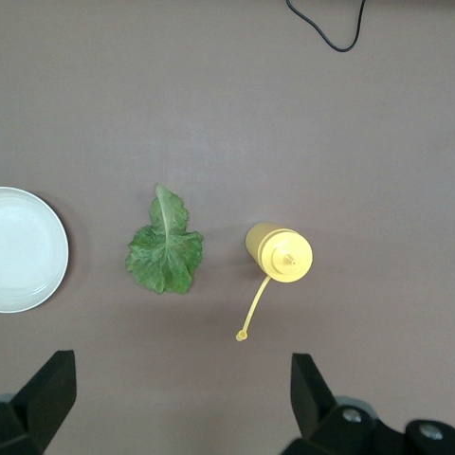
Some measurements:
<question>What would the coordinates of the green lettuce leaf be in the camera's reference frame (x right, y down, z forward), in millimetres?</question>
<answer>(-72, 39, 581)</answer>
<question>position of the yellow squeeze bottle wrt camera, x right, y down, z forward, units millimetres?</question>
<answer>(79, 23, 427)</answer>
